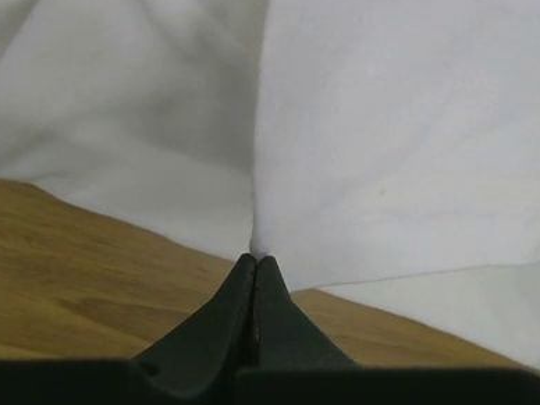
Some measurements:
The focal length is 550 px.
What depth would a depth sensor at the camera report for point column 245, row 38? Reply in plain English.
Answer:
That's 0.173m.
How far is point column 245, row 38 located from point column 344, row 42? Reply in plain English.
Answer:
I get 0.031m.
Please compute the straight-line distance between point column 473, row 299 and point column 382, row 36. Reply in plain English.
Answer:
0.138m or so.
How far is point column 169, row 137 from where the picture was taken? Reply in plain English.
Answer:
Around 0.181m.
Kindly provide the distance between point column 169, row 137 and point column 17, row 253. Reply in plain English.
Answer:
It's about 0.067m.
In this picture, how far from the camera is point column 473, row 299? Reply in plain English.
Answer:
I'd say 0.252m.
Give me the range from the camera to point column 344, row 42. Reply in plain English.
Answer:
Point column 344, row 42 sits about 0.171m away.
